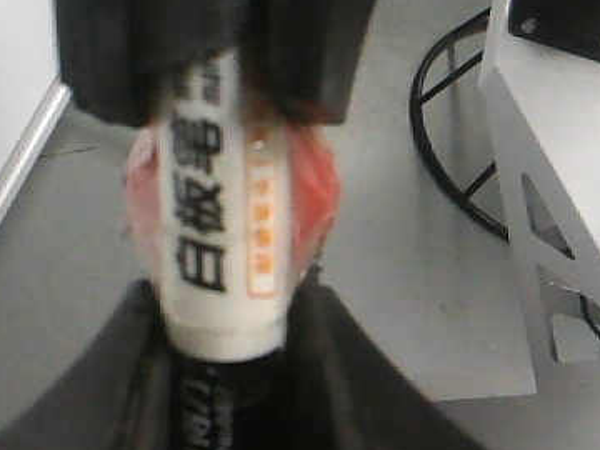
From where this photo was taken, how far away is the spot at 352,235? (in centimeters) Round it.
Roughly 138 centimeters from the viewpoint.

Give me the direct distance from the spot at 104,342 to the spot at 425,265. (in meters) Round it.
It's about 1.32 meters.

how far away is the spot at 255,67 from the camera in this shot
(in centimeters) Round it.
About 9 centimeters.

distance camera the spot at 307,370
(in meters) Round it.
It's 0.10 meters away.

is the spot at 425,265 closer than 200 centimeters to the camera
yes

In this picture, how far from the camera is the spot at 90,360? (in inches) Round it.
Maybe 4 inches.

